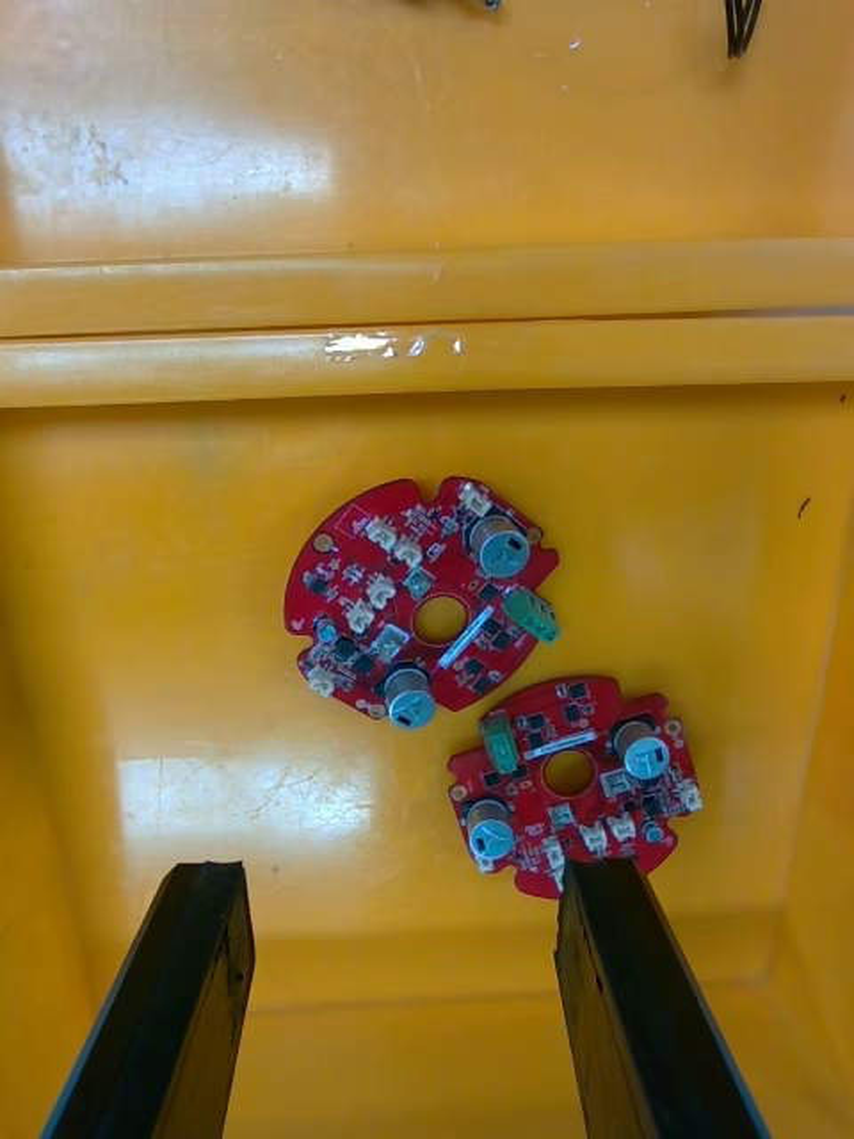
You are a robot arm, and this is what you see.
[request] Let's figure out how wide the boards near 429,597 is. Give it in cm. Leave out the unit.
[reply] 9.2
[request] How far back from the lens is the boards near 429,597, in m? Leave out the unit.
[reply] 0.237
